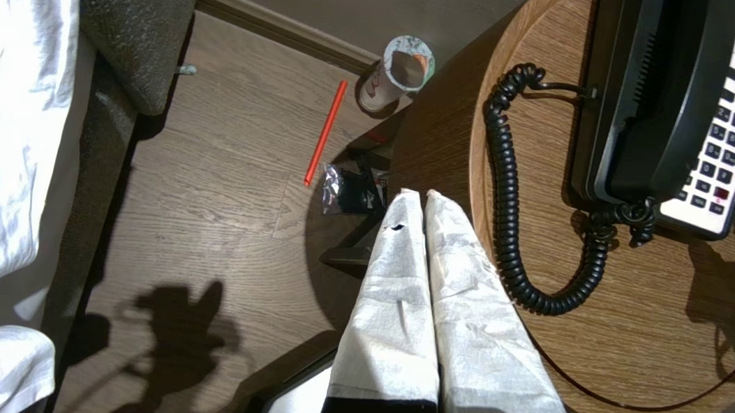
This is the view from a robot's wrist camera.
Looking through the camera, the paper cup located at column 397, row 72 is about 0.805 metres away.
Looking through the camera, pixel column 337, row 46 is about 0.889 metres away.
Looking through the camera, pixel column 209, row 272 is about 0.840 metres away.
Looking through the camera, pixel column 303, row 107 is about 0.925 metres away.
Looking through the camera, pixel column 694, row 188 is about 0.349 metres away.
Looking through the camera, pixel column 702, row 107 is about 0.293 metres away.
